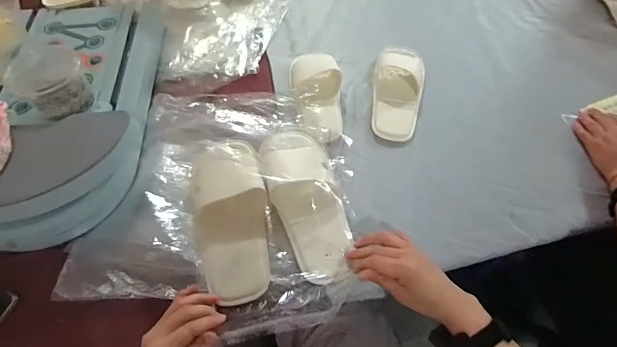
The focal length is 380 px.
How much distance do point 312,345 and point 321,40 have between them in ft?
2.016

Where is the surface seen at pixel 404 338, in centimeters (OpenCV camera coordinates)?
(25.7, 44.2, 101.6)

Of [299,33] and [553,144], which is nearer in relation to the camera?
[553,144]

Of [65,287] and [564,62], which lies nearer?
[65,287]

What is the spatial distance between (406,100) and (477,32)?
302mm

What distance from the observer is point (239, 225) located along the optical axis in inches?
22.30

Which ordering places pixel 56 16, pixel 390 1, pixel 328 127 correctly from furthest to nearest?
pixel 390 1 → pixel 56 16 → pixel 328 127

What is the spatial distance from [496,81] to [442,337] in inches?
21.99

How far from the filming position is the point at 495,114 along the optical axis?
779mm

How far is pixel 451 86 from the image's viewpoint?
81.3 centimetres

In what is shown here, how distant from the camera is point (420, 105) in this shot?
726 mm

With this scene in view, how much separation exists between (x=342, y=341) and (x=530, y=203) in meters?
0.384

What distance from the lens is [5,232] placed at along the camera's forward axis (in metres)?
0.538

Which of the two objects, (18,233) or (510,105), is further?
(510,105)

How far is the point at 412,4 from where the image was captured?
91.6cm

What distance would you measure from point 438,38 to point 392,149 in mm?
371

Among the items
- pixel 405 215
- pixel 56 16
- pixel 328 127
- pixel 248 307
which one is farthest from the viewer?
pixel 56 16

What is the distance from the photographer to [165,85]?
0.747 metres

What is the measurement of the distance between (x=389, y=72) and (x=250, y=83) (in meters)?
0.279

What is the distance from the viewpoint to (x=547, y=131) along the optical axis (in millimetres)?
755

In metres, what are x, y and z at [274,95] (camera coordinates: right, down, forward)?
(-0.067, -0.153, 0.742)

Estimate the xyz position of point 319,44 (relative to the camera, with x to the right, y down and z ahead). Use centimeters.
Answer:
(2.5, -28.0, 82.4)

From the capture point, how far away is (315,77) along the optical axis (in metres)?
0.726
